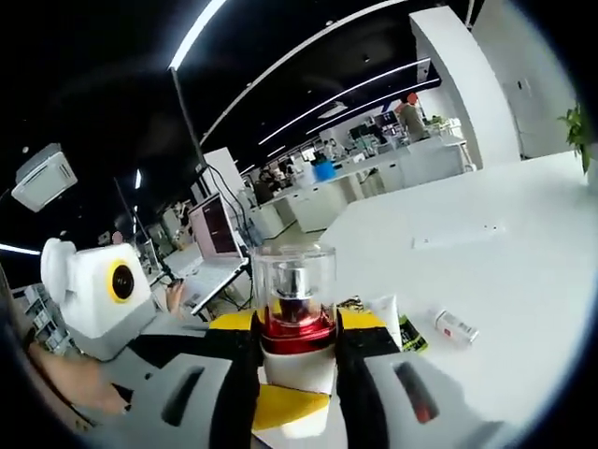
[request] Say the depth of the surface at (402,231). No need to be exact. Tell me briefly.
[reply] The depth is 0.6 m.
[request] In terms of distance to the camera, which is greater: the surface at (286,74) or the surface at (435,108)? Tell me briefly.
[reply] The surface at (435,108) is the more distant one.
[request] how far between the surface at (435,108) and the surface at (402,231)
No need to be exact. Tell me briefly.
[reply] 5.6 m or so.
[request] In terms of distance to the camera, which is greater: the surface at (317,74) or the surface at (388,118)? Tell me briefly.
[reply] The surface at (388,118) is the more distant one.
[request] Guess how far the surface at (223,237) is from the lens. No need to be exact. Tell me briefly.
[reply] About 0.6 m.
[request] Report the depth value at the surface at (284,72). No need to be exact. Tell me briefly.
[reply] Maybe 2.5 m.
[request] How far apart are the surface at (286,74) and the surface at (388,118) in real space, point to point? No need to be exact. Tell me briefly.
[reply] About 2.7 m apart.
